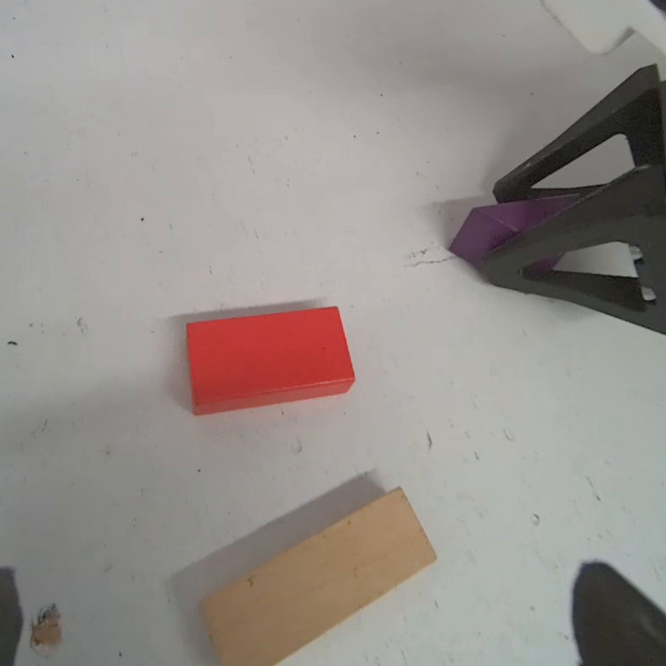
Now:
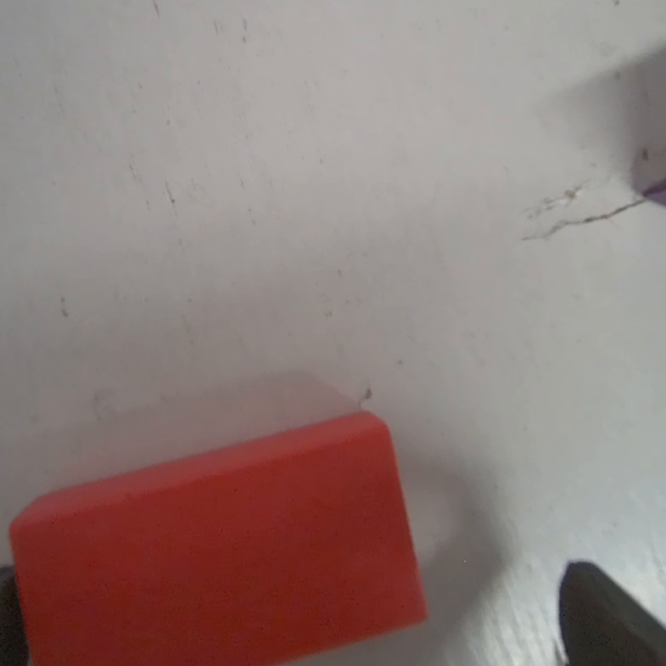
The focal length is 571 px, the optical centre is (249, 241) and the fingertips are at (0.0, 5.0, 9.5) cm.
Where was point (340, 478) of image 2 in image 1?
[321, 318]
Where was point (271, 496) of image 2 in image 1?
[292, 320]
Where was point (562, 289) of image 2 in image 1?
[421, 285]
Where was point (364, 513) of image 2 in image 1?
[328, 335]
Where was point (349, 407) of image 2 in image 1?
[327, 316]
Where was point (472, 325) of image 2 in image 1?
[383, 295]
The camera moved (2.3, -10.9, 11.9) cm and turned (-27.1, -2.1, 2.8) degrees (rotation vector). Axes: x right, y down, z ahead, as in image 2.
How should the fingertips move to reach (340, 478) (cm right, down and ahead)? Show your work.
Match in image 1: (321, 318)
Lens distortion: small
With the camera's turn undone = (321, 318) rotated by (27.1, 2.1, -2.8) degrees = (344, 35)
Disparity in y = 35 - 478 = -443 px
Pixels from centre = 35 - 241 = -206 px
Depth = (focal length * move down - pixels from centre * move ahead) / disparity = (571 * (-10.9) - (-206) * 11.9) / (-443) = (-6223.9 - (-2451.4)) / (-443) = -3772.5 / (-443) = 8.5 cm
Right of the camera: about 1.3 cm
Down from the camera: about 3.3 cm
Offset = (right, down, depth) - fingertips = (1.3, 3.3, 8.5) - (0.0, 5.0, 9.5) = (1.3, -1.7, -1.0) cm
Would closing now pinch that exact spot? no
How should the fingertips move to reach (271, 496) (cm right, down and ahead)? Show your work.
Match in image 1: (292, 320)
Lens distortion: small
With the camera's turn undone = (292, 320) rotated by (27.1, 2.1, -2.8) degrees = (313, 39)
Disparity in y = 39 - 496 = -457 px
Pixels from centre = 39 - 241 = -202 px
Depth = (focal length * move down - pixels from centre * move ahead) / disparity = (571 * (-10.9) - (-202) * 11.9) / (-457) = (-6223.9 - (-2403.8)) / (-457) = -3820.1 / (-457) = 8.4 cm
Right of the camera: about 0.3 cm
Down from the camera: about 3.5 cm
Offset = (right, down, depth) - fingertips = (0.3, 3.5, 8.4) - (0.0, 5.0, 9.5) = (0.3, -1.5, -1.1) cm
Would closing now pinch that exact spot? no
